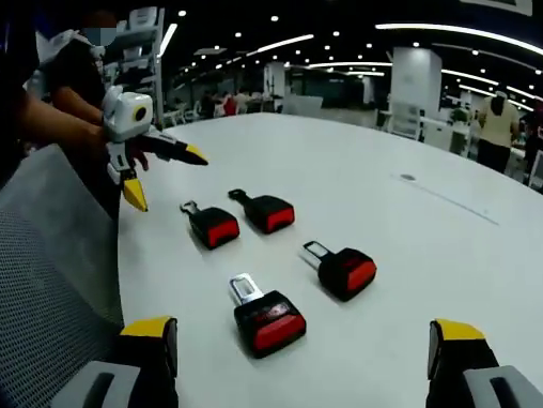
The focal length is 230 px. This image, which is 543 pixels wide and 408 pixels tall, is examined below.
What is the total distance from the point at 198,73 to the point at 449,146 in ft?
21.309

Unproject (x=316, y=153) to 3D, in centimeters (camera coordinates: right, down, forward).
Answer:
(13.9, -15.7, 68.5)

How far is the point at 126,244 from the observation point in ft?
0.995

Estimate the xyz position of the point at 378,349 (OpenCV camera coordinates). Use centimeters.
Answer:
(9.2, 12.9, 15.4)

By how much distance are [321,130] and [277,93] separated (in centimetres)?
553.8

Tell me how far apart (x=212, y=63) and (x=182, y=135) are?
20.019 feet

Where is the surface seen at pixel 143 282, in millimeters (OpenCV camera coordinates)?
(-160, 93, 237)

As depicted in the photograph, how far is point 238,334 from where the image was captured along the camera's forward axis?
18.2 centimetres

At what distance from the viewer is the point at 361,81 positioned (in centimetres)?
528.7

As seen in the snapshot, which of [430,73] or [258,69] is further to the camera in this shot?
[258,69]

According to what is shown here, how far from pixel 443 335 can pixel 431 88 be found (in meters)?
6.001

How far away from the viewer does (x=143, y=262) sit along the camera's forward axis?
0.268 meters

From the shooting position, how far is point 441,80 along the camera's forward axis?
152.36 inches

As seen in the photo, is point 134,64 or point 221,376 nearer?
point 221,376

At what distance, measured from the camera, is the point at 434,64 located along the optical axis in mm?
3646

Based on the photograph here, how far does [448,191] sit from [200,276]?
0.568m

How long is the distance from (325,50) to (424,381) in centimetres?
708.1

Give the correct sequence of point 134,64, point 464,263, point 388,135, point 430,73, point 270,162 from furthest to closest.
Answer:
point 430,73, point 134,64, point 388,135, point 270,162, point 464,263

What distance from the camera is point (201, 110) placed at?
5.534 metres

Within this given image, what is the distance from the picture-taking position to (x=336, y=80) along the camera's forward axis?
5521mm

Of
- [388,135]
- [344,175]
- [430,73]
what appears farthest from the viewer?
[430,73]

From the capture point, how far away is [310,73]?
5.680 metres

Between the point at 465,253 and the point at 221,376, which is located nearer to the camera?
the point at 221,376
